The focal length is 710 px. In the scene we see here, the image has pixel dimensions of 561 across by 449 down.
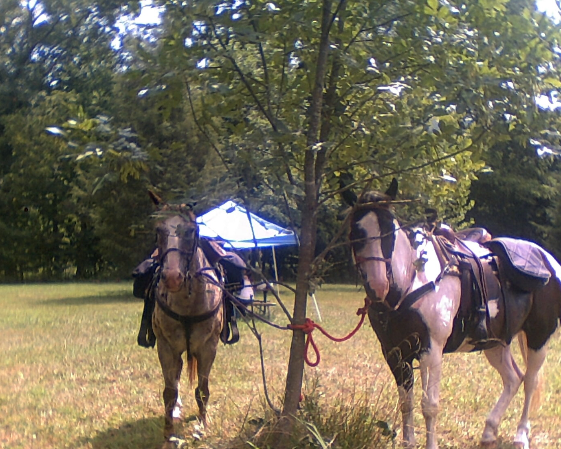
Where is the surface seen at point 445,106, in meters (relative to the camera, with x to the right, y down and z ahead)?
(0.92, -0.66, 3.93)

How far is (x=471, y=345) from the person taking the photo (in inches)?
203

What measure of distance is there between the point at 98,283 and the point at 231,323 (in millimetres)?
23810

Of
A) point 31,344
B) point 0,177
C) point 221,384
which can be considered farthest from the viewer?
point 0,177

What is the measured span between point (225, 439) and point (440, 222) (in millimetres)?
2030

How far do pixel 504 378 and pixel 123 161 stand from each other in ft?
11.2

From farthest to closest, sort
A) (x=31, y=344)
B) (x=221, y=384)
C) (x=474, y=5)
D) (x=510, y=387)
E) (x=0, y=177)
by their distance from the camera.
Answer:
(x=0, y=177), (x=31, y=344), (x=221, y=384), (x=510, y=387), (x=474, y=5)

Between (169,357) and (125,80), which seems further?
(169,357)

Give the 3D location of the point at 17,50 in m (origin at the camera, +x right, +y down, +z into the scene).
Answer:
(-8.42, -5.56, 22.70)

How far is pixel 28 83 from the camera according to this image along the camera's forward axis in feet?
76.9

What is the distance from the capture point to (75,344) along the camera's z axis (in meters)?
12.2

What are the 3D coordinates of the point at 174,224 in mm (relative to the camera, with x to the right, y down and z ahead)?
(-744, -1, 4957)

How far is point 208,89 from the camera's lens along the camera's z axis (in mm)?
4281

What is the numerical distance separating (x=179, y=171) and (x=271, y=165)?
11.2m

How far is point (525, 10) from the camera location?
3848 millimetres

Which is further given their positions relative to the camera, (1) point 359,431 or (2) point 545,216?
(2) point 545,216

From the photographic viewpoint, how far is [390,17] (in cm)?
417

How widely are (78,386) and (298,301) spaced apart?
5.17m

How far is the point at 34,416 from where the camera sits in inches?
280

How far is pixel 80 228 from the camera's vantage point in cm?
3119

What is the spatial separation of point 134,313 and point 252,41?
1363 cm

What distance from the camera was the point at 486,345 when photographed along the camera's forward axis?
5.25 m

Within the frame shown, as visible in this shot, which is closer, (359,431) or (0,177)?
(359,431)
